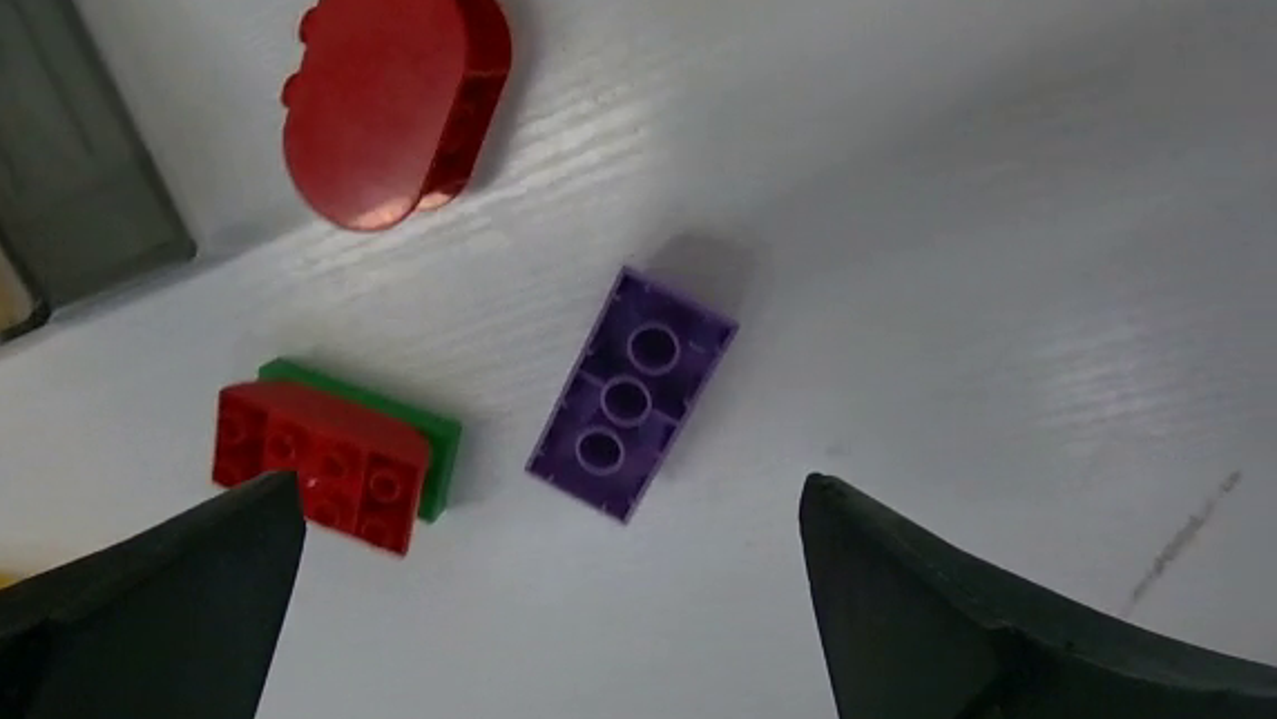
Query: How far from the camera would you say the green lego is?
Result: 25.6 cm
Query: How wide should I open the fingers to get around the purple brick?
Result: 3.0 cm
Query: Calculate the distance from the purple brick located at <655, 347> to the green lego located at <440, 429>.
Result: 7.5 cm
